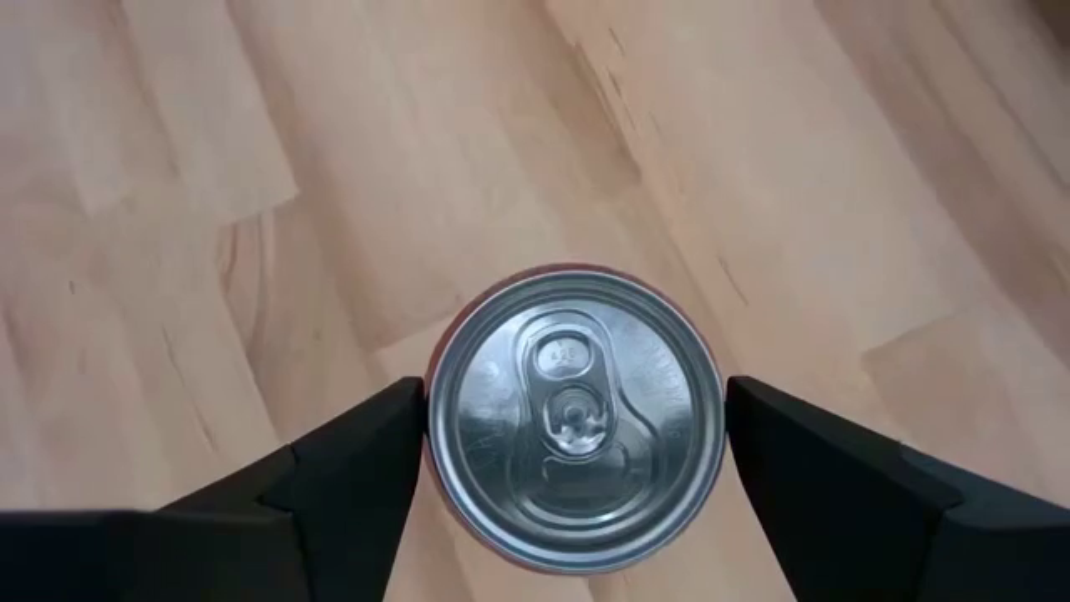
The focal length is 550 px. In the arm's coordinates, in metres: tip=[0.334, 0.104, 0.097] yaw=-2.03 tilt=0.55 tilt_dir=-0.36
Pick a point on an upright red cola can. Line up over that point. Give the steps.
Upright red cola can: at (577, 418)
Where the gripper would land: (583, 395)
Offset right in the picture ~ -0.001 m
Offset up in the picture ~ -0.004 m
Picture right, in the arm's axes = (cos(yaw), sin(yaw)) = (cos(-2.03), sin(-2.03)) = (-0.443, -0.896)
Picture up, in the arm's axes = (-sin(yaw), cos(yaw)) = (0.896, -0.443)
Move = offset right * picture right + offset up * picture up = -0.001 * (-0.443, -0.896) + (-0.004) * (0.896, -0.443) = (-0.003, 0.003) m
Target = tip + move = (0.334, 0.104) + (-0.003, 0.003) = (0.331, 0.107) m
Length of the move = sqrt((-0.003)**2 + 0.003**2) = 0.004 m
Lined up to begin with (within 0.02 m)? 0.004 < 0.02, so yes
